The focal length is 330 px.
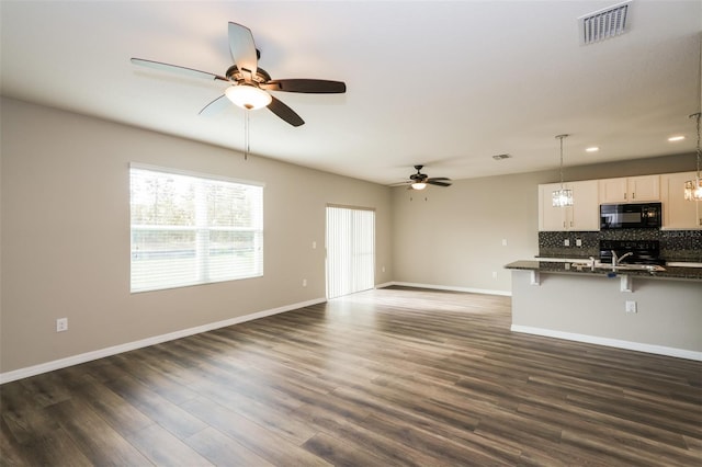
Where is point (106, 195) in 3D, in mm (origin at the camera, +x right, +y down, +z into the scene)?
(-2737, -424, 3711)

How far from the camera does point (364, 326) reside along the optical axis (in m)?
4.81

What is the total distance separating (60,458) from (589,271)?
16.4 feet

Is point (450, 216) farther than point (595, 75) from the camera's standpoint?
Yes

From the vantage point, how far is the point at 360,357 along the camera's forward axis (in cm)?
357

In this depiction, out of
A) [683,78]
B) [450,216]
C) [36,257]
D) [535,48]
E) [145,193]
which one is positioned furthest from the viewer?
[450,216]

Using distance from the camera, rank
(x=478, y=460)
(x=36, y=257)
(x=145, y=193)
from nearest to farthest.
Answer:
(x=478, y=460)
(x=36, y=257)
(x=145, y=193)

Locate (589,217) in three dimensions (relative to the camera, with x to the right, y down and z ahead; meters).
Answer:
(4.22, -0.28, 5.86)

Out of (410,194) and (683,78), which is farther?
(410,194)

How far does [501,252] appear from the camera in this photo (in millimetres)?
7188

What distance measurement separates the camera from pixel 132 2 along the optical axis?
1871 mm

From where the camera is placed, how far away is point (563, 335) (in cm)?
421

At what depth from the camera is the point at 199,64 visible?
2539mm

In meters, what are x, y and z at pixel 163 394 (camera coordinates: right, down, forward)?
(-1.58, 1.36, 2.79)

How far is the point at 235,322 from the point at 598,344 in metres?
4.83

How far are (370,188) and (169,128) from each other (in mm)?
4822

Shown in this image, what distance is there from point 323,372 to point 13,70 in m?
3.60

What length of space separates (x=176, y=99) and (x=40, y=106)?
55.7 inches

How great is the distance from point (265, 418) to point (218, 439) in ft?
1.14

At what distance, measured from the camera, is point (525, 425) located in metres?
2.29

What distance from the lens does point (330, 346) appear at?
3922mm

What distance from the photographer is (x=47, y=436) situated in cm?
222
